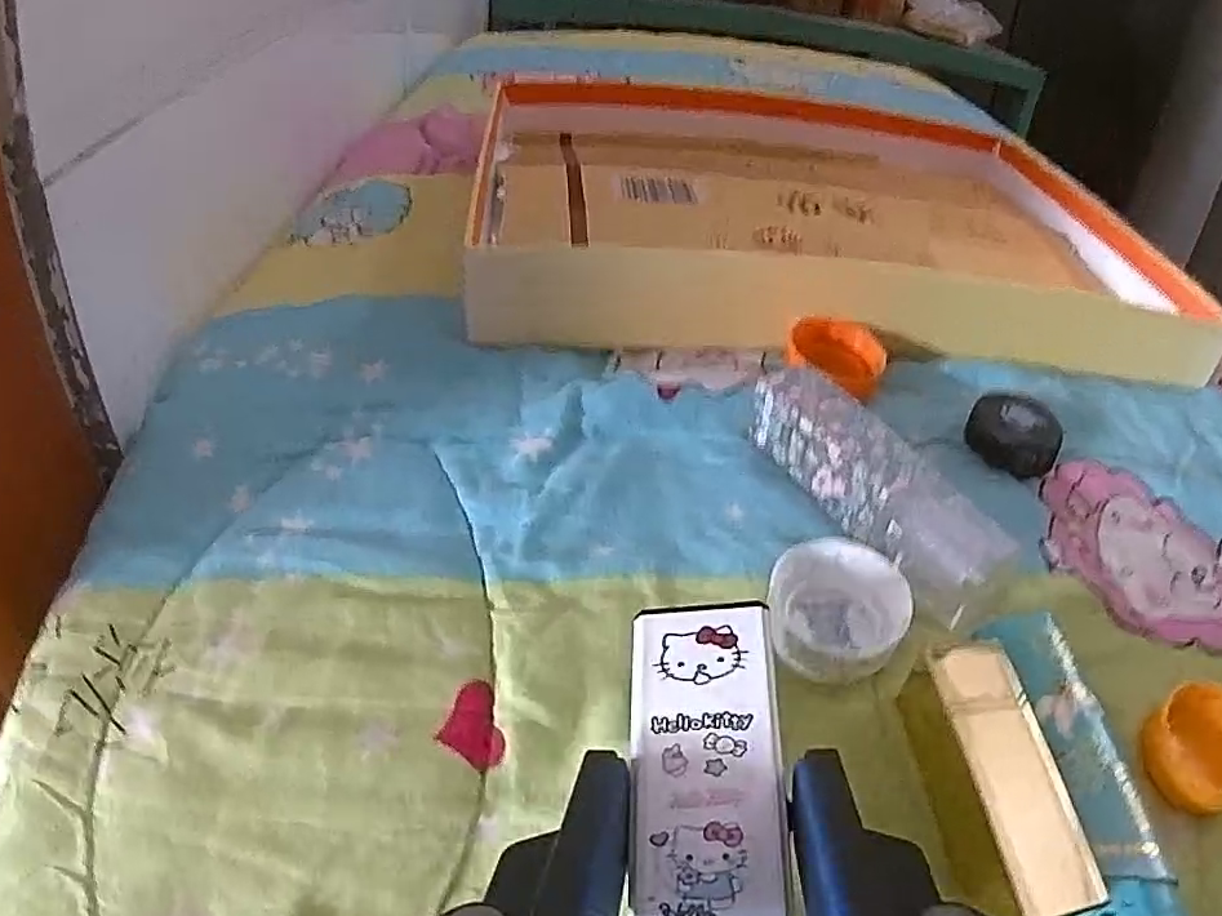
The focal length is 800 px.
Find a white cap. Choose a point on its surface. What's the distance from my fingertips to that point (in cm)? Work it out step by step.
Where the fingertips would meet: at (713, 774), depth ≈ 13.1 cm
White cap: at (838, 607), depth ≈ 16.8 cm
Ahead = object depth − fingertip depth = 16.8 − 13.1 = 3.7 cm
Right of the fingertips ≈ 2.7 cm
Down from the fingertips ≈ -2.6 cm
Straight-line distance = √(ahead² + right² + down²) = √(3.7² + 2.7² + (-2.6)²) = 5.3 cm
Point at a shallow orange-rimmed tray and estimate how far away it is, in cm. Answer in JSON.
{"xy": [827, 274], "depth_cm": 22.4}
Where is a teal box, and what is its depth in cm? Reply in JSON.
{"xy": [1093, 791], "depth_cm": 13.8}
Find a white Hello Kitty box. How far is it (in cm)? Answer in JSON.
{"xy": [712, 830], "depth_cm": 11.4}
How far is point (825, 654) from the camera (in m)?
0.159
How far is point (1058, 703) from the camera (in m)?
0.153
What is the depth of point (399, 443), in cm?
19.2
